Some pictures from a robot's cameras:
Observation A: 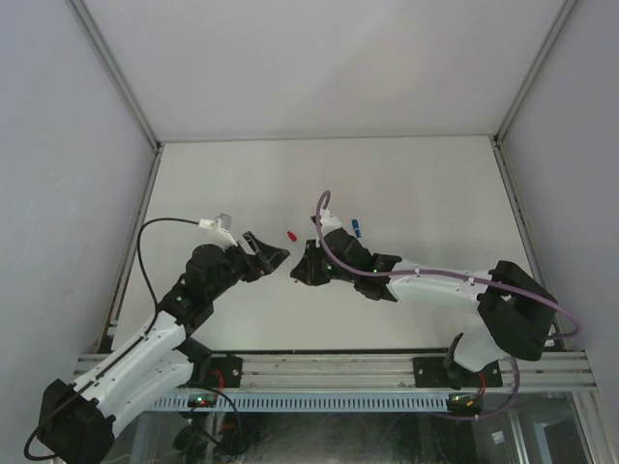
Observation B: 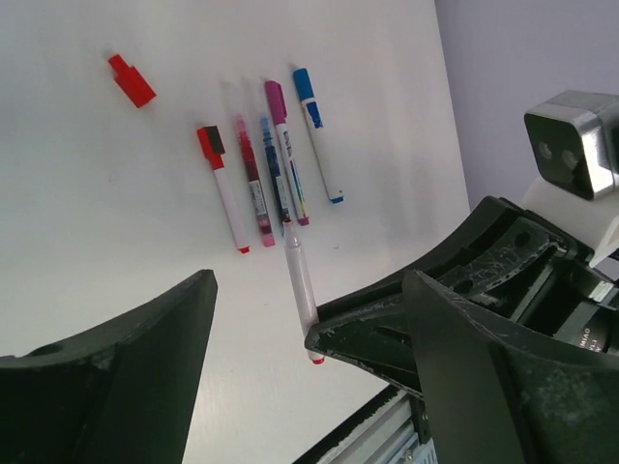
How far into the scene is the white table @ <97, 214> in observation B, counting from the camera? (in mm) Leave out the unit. 233
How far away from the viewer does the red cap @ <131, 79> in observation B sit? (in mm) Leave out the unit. 250
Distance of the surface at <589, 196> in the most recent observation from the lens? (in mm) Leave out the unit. 168
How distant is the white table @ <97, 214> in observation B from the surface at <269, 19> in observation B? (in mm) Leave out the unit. 261
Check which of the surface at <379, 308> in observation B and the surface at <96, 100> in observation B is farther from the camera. surface at <96, 100> in observation B
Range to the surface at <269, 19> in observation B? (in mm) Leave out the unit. 372
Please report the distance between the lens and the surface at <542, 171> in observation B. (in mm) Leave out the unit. 197
